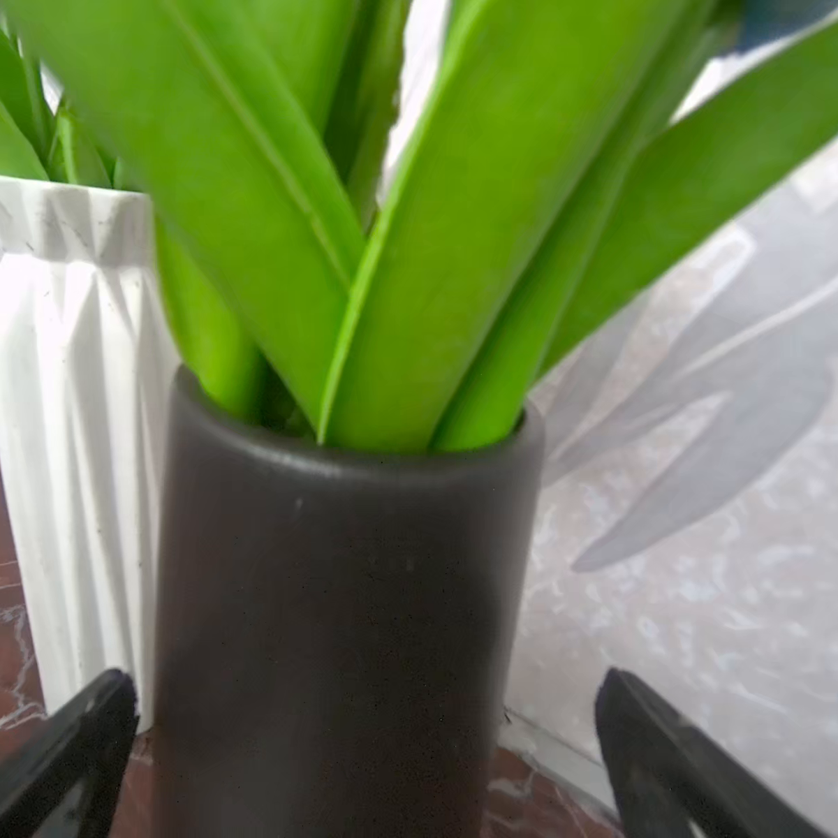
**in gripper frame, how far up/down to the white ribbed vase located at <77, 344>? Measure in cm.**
up: 3.5 cm

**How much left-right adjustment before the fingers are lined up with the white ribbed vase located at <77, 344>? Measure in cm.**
left: 9.9 cm

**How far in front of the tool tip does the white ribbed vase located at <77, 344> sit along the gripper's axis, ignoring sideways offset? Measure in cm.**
10.2 cm

